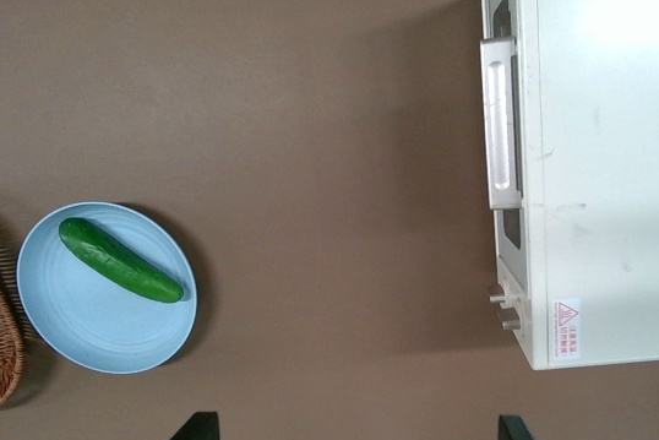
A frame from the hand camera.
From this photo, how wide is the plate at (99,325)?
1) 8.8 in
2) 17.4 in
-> 1)
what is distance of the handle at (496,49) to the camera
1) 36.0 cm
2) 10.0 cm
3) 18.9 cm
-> 1)
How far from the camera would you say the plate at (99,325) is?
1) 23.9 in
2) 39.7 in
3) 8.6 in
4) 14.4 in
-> 1)
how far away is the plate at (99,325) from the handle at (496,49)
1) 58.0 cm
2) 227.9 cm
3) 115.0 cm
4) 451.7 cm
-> 1)
